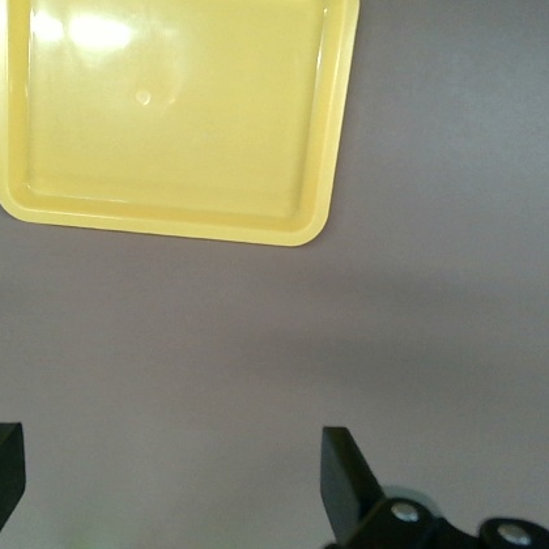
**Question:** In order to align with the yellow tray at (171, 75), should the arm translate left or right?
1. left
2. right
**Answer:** 1

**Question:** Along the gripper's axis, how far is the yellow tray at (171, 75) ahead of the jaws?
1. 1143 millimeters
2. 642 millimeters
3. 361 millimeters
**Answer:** 3

